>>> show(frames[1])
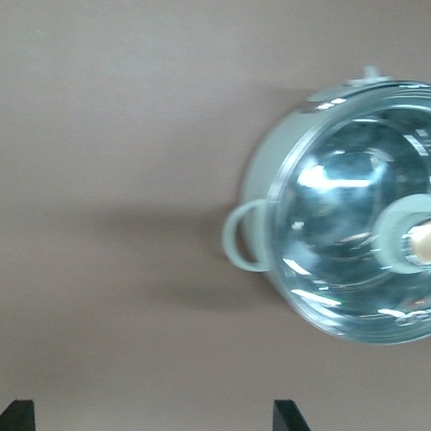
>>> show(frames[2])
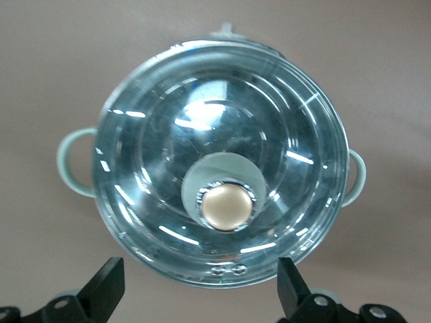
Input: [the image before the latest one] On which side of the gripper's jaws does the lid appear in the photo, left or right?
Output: Right
